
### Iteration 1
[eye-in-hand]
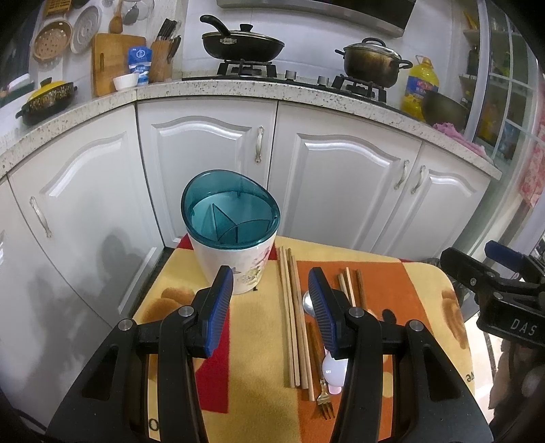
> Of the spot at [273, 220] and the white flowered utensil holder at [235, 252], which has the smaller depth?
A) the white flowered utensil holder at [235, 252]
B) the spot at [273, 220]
A
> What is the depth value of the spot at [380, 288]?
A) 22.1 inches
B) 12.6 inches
B

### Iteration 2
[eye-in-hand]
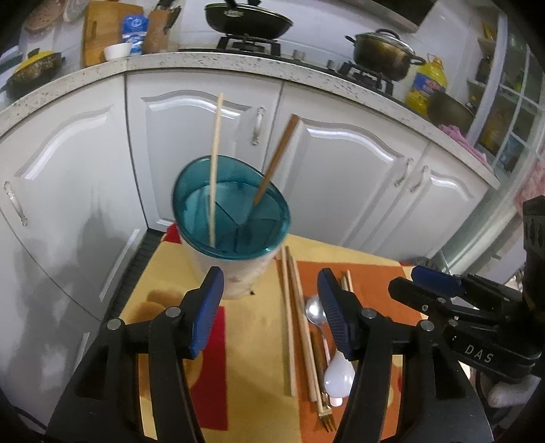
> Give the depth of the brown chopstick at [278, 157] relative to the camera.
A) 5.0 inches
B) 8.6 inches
B
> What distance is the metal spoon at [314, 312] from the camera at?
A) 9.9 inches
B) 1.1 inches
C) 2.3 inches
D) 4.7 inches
A

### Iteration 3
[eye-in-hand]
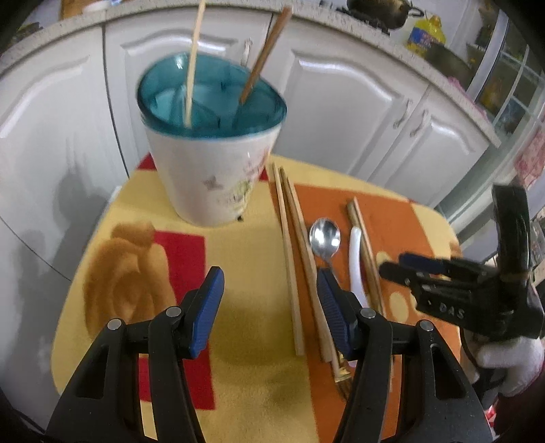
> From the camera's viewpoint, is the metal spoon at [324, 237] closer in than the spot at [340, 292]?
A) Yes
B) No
B
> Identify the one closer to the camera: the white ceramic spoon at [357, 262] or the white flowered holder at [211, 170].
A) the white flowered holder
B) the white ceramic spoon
A
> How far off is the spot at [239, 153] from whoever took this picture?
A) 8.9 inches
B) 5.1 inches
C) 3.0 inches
B
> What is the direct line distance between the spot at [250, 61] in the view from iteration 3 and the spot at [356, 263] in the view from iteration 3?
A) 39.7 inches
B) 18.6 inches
B

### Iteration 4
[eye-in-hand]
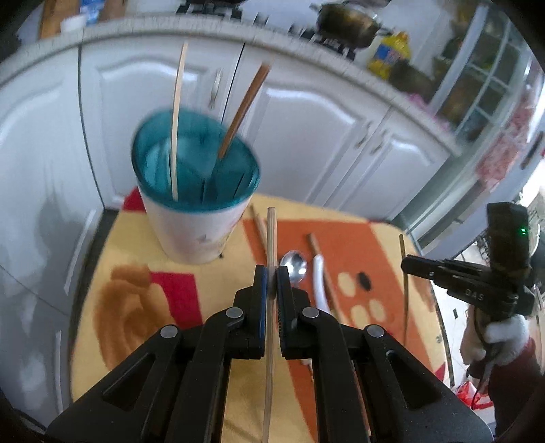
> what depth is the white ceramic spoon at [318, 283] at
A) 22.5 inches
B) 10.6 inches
B
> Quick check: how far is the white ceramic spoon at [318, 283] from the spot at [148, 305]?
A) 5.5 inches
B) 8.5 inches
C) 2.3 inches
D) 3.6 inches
B
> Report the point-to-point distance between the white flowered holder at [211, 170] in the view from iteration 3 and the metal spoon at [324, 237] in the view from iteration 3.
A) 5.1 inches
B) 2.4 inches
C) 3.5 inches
A
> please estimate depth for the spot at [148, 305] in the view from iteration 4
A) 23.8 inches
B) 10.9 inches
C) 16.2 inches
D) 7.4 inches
D

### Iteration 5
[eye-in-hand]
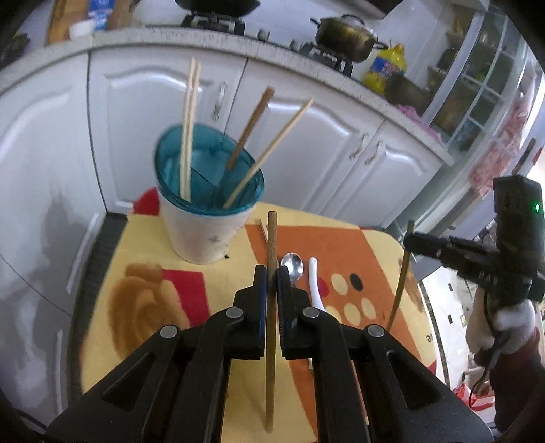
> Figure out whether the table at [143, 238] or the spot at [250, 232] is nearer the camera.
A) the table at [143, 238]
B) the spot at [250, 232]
A
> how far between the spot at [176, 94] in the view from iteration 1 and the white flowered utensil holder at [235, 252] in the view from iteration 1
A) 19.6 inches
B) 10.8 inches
A
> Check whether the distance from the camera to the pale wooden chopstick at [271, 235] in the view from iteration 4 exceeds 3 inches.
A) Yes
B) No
A
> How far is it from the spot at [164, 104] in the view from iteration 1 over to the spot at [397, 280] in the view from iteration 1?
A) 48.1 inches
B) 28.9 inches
B
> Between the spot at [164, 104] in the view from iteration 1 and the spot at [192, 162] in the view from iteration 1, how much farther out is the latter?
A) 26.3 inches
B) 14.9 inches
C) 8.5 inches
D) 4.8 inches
D
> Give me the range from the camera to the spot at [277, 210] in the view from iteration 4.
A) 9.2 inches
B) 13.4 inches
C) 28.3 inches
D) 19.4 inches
B
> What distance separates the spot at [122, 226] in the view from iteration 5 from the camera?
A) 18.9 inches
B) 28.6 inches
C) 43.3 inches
B
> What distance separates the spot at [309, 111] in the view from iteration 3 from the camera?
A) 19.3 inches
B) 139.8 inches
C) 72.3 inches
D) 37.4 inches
A
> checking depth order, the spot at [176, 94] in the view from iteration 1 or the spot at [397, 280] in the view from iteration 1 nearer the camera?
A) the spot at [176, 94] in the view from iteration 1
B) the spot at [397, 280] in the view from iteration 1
B
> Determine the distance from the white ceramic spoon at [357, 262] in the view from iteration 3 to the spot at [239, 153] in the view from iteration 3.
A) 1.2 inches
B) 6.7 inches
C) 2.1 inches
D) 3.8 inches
B
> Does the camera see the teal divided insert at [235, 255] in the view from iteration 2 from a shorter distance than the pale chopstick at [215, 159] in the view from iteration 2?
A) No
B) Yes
B
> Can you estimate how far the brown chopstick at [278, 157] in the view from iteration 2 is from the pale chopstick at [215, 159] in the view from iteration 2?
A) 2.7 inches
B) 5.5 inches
A
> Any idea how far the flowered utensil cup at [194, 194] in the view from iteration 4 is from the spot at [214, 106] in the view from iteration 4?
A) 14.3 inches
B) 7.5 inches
A
